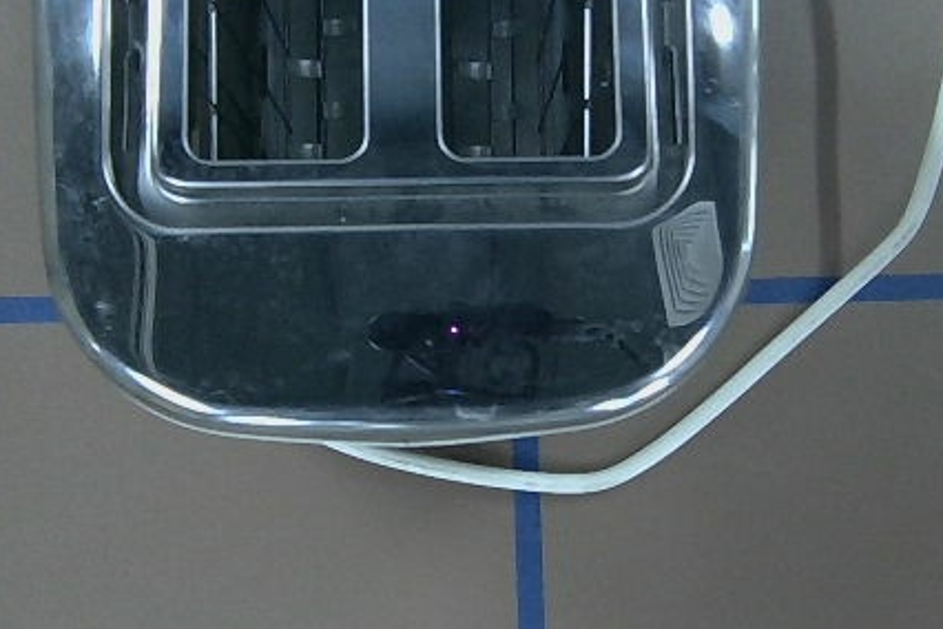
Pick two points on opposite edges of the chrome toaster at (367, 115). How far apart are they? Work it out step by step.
True span ≈ 15.1 cm
Edges: (40, 115), (753, 115)
Apparent span = 753 - 40 = 713 px
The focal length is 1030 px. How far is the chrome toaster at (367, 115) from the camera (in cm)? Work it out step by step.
Distance from the camera = focal length × true span / apparent span = 1030 × 15.1 / 713 = 21.8 cm
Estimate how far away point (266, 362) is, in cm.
21.0
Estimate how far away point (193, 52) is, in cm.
22.2
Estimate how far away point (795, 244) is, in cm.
40.1
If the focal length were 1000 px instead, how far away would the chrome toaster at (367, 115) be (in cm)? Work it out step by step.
Distance from the camera = focal length × true span / apparent span = 1000 × 15.1 / 713 = 21.2 cm
